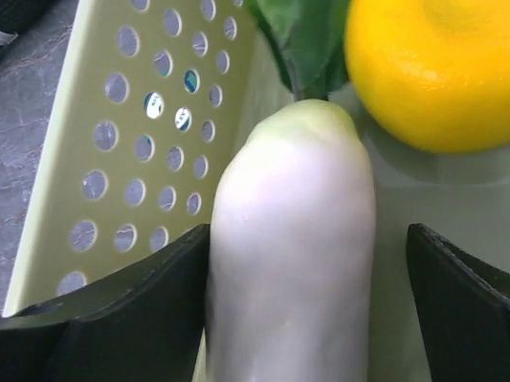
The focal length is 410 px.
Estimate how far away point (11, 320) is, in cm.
6.3
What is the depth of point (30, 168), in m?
0.23
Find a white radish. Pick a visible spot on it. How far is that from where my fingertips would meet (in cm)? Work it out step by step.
Where the fingertips would meet: at (311, 231), depth ≈ 15.0 cm
White radish: at (293, 205), depth ≈ 11.0 cm
Forward = object depth - fingertip depth = 11.0 - 15.0 = -4.0 cm
Right of the fingertips ≈ -0.4 cm
Down from the fingertips ≈ -1.1 cm
Straight-line distance = sqrt(forward^2 + right^2 + down^2) = sqrt((-4.0)^2 + (-0.4)^2 + (-1.1)^2) = 4.2 cm
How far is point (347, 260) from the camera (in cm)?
11.4
